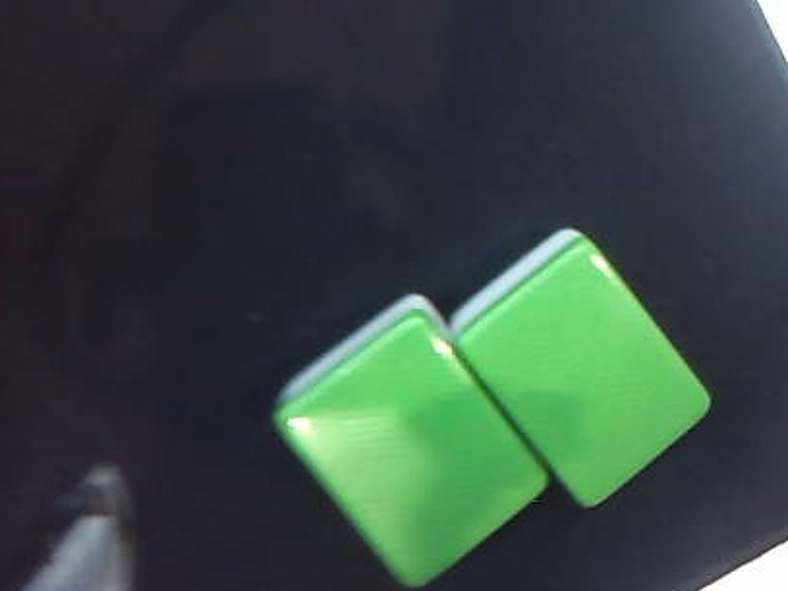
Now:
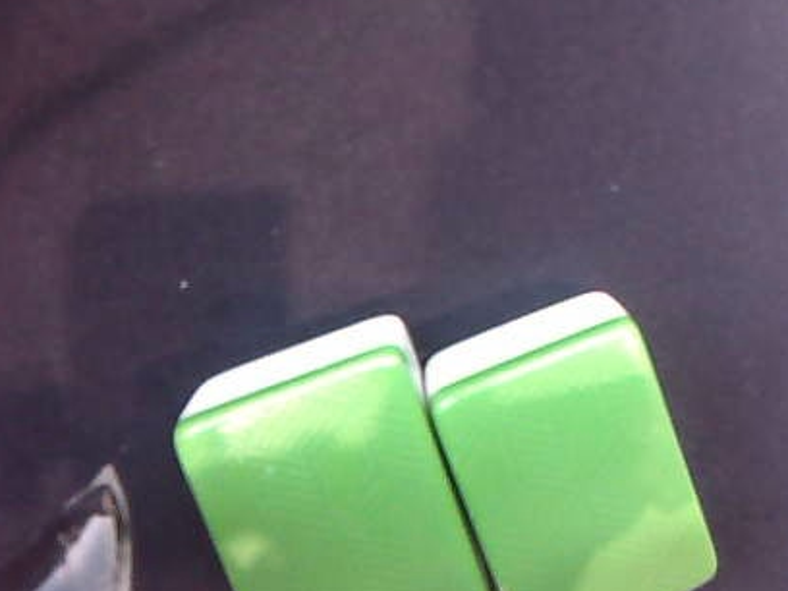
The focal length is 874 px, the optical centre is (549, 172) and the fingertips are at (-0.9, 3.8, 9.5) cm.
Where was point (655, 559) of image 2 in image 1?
[661, 407]
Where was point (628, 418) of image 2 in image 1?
[607, 309]
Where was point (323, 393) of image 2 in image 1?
[377, 356]
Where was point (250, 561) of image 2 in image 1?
[354, 494]
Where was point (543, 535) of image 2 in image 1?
[568, 413]
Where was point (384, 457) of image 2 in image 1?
[433, 389]
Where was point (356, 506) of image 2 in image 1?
[423, 431]
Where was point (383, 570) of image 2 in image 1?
[457, 474]
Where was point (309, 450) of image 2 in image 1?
[379, 400]
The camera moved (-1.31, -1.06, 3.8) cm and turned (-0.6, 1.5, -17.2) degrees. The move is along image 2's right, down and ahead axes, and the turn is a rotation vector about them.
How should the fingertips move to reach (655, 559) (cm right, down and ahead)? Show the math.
Same point in image 1: (661, 407)
Lens distortion: small
With the camera's turn undone = (661, 407) rotated by (0.6, -1.5, 17.2) degrees = (565, 416)
Disparity in y = 416 - 559 = -143 px
Pixels from centre = 416 - 172 = 244 px
Depth = (focal length × move down - pixels from centre × move ahead) / disparity = (874 × (-1.06) - 244 × 3.8) / (-143) = (-926.44 - 927.2) / (-143) = -1853.64 / (-143) = 13.0 cm
Right of the camera = (x - centre x) × depth / focal length = (655 - 549) × 13.0 / 874 = 1.6 cm
Down from the camera = (y - centre y) × depth / focal length = (559 - 172) × 13.0 / 874 = 5.8 cm
Offset = (right, down, depth) - fingertips = (1.6, 5.8, 13.0) - (-0.9, 3.8, 9.5) = (2.5, 2.0, 3.5) cm
If I closed now, would that point be between the fingertips? no
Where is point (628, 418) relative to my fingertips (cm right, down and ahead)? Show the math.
Same point in image 1: (607, 309)
Lens distortion: small
With the camera's turn undone = (607, 309) rotated by (0.6, -1.5, 17.2) degrees = (543, 307)
Disparity in y = 307 - 418 = -111 px
Pixels from centre = 307 - 172 = 135 px
Depth = (focal length × move down - pixels from centre × move ahead) / disparity = (874 × (-1.06) - 135 × 3.8) / (-111) = (-926.44 - 513) / (-111) = -1439.44 / (-111) = 13.0 cm
Right of the camera = (x - centre x) × depth / focal length = (628 - 549) × 13.0 / 874 = 1.2 cm
Down from the camera = (y - centre y) × depth / focal length = (418 - 172) × 13.0 / 874 = 3.7 cm
Offset = (right, down, depth) - fingertips = (1.2, 3.7, 13.0) - (-0.9, 3.8, 9.5) = (2.1, -0.1, 3.5) cm
If I closed now, would that point be between the fingertips? no
